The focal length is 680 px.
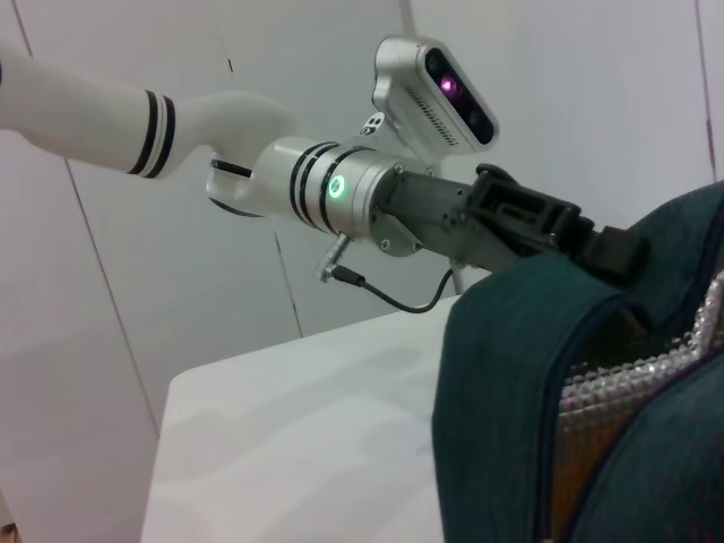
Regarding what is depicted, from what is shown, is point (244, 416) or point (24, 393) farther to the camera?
point (24, 393)

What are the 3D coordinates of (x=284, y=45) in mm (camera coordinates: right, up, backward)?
(-172, 461, -1388)

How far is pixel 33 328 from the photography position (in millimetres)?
1511

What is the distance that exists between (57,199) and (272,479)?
115.2cm

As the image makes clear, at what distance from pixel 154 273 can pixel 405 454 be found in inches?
44.85

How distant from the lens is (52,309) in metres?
1.505

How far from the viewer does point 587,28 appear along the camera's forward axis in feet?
2.623

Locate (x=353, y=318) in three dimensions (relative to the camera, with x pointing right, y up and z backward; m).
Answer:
(-0.038, -0.103, -1.594)

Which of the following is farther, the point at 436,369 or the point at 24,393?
the point at 24,393

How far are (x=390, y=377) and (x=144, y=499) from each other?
1.231 meters

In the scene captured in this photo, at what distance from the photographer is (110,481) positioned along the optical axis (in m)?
1.619

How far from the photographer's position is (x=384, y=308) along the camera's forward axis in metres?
1.579

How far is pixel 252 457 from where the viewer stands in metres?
0.532

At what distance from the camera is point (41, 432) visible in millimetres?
1574

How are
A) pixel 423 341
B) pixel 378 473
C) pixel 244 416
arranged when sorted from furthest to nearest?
pixel 423 341 → pixel 244 416 → pixel 378 473

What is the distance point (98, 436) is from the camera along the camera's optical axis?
159.1 centimetres

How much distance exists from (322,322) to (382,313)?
0.141 meters

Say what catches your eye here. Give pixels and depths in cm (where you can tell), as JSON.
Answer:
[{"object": "blue bag", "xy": [533, 373]}, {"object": "white table", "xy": [294, 453], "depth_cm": 52.6}]
